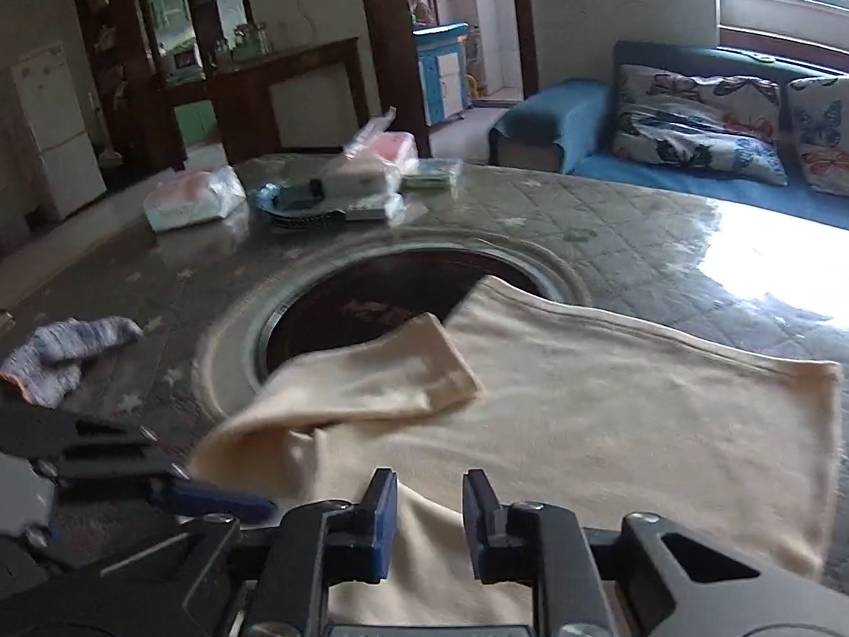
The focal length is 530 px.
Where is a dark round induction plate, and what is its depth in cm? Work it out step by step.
Location: (365, 300)
Edge pixels: (262, 332), (509, 262)
Span in the image = √((509 - 262)² + (332 - 262)²) = 257 px
True span ≈ 23.1 cm
Distance = focal length × true span / span in the image = 530 × 23.1 / 257 = 47.6 cm
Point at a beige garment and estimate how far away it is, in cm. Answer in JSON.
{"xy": [603, 415], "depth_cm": 30.3}
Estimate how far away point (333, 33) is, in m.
2.408
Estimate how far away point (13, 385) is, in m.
0.353
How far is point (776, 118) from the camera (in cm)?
143.3
